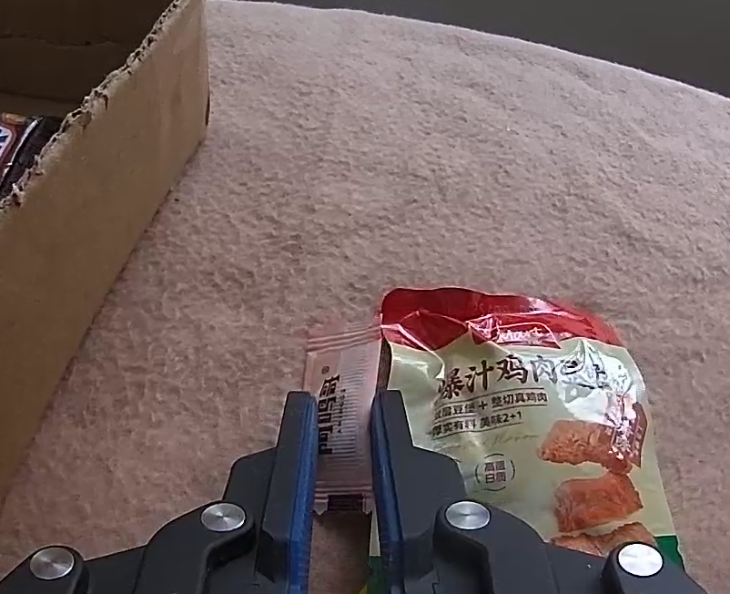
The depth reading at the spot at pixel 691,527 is 12.7 centimetres.
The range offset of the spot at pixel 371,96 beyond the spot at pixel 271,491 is 12.6 centimetres.
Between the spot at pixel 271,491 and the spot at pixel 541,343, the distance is 8.6 centimetres.
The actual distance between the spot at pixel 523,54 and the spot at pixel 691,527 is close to 22.2 centimetres.
